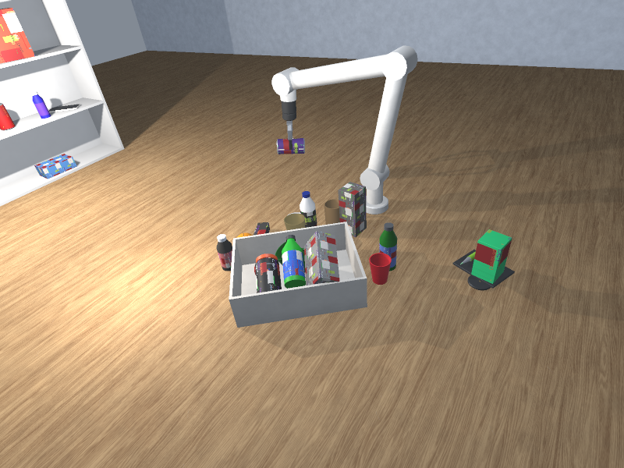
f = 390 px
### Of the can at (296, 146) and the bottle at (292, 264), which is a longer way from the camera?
can

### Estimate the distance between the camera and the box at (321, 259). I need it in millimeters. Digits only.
1148

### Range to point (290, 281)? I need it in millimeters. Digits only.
1155

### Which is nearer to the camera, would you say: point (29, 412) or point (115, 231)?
point (29, 412)

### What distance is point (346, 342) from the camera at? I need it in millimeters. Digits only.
1103

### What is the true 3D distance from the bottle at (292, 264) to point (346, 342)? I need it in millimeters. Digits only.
274

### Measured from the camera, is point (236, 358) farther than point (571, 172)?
no

